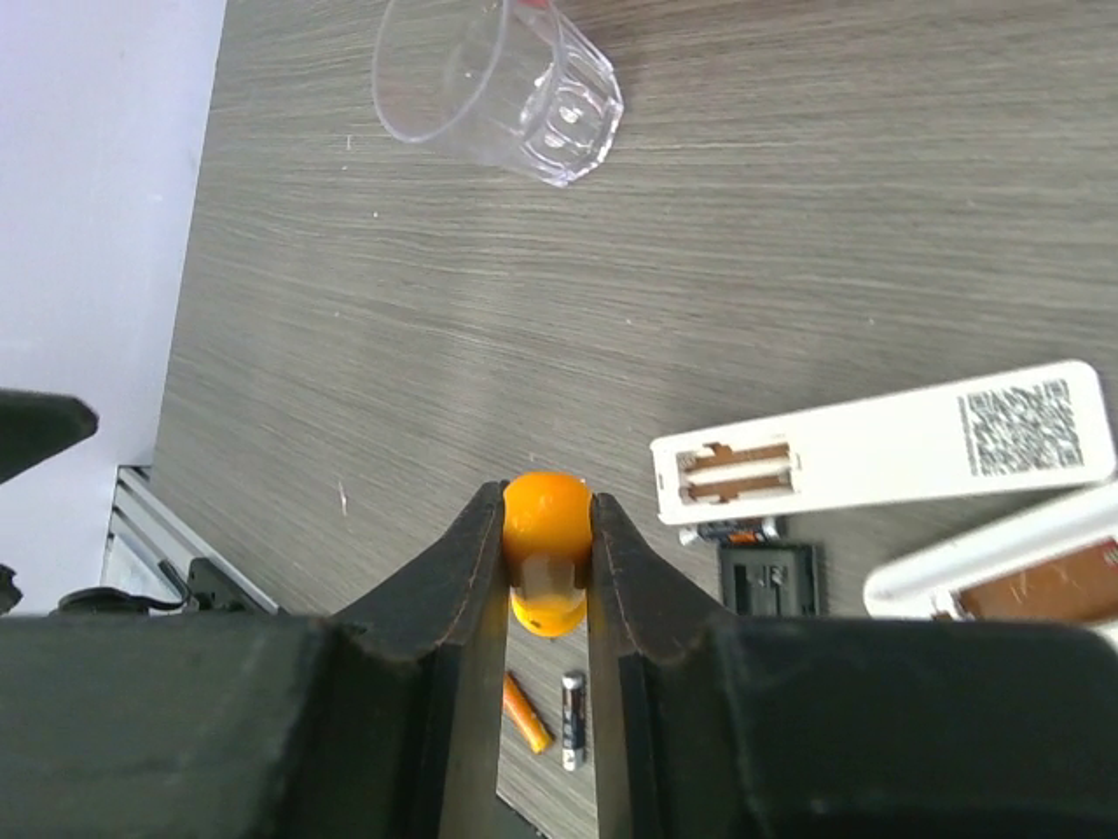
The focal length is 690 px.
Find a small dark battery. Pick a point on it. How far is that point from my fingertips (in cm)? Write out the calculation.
Where the fingertips would meet: pixel (548, 501), depth: about 14.9 cm
Small dark battery: pixel (572, 680), depth: about 31.9 cm
Ahead = object depth - fingertip depth = 31.9 - 14.9 = 17.0 cm
Right of the fingertips: about 0.8 cm
Down from the fingertips: about 10.4 cm
Total distance = sqrt(ahead^2 + right^2 + down^2) = sqrt(17.0^2 + 0.8^2 + 10.4^2) = 19.9 cm
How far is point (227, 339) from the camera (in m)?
0.565
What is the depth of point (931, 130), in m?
0.238
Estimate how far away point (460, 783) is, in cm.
6.7
